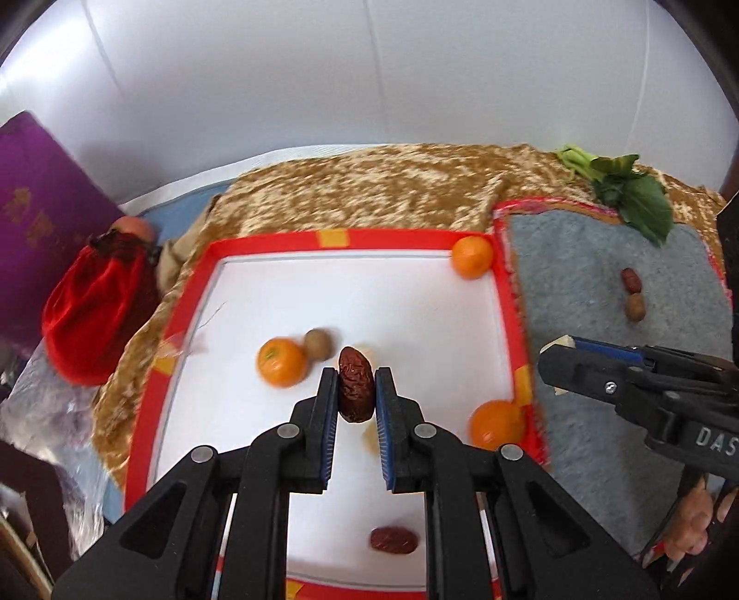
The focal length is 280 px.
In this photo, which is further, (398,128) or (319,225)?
(398,128)

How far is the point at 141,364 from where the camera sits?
6.98 inches

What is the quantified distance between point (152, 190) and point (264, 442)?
573 mm

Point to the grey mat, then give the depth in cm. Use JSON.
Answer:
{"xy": [596, 296], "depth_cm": 18.8}

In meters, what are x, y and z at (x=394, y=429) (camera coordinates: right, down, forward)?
(0.012, 0.039, 0.080)

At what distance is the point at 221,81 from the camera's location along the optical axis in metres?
0.262

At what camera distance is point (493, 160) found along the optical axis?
0.955 feet

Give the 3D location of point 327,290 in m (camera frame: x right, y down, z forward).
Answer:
(-0.023, -0.010, 0.231)

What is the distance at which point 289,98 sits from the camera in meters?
0.294

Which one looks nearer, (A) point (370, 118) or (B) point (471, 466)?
(B) point (471, 466)

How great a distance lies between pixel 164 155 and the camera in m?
0.361

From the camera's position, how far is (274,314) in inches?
8.82

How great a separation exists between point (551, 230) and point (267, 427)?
0.290 m

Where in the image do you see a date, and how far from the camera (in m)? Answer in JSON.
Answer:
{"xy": [356, 390], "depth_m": 0.110}

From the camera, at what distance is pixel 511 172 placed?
0.261 m

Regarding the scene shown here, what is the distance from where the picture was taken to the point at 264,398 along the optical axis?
18.5 centimetres

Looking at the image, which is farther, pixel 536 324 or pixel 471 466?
pixel 536 324

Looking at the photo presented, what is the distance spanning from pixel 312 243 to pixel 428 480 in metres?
0.213

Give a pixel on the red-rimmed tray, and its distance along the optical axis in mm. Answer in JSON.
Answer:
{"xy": [324, 239], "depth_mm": 239}

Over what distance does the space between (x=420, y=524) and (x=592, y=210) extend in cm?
34.1
